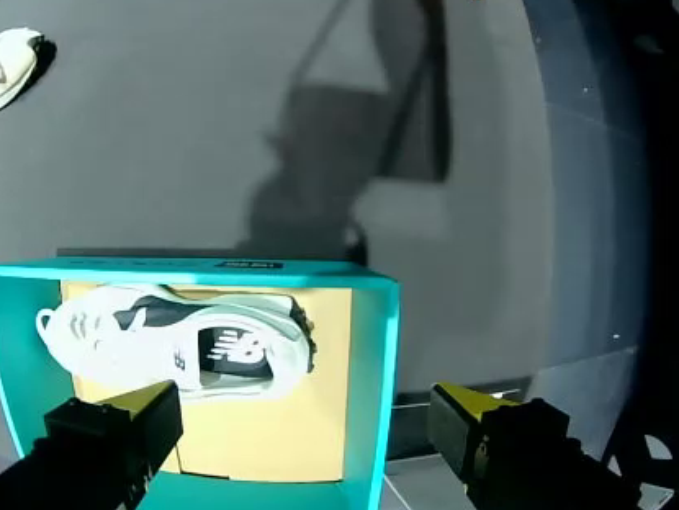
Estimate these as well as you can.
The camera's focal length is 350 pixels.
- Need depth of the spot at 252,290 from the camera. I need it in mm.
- Seen from the camera, the spot at 252,290 lies at a depth of 353 millimetres.
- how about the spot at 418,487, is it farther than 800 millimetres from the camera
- Nope.
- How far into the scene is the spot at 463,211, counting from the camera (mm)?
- The spot at 463,211 lies at roughly 393 millimetres from the camera.
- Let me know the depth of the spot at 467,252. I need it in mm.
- The spot at 467,252 is at a depth of 396 millimetres.
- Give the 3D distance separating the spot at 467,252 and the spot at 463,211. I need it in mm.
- distance from the spot at 467,252 to the spot at 463,211 is roughly 49 millimetres
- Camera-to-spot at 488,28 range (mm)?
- From where the picture was taken, the spot at 488,28 is about 386 millimetres away.
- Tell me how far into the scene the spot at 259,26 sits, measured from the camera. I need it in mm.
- The camera sees the spot at 259,26 at a depth of 344 millimetres.
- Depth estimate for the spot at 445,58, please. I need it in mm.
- The spot at 445,58 appears at a camera distance of 379 millimetres.
